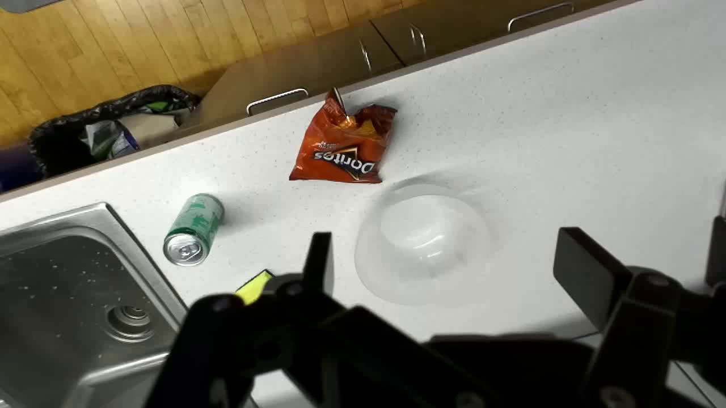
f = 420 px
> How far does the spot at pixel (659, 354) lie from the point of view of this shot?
~85 millimeters
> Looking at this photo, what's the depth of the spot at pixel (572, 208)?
~682 millimeters
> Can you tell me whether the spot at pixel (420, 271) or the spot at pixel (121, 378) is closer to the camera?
The spot at pixel (420, 271)
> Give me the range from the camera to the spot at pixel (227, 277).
~697 millimeters
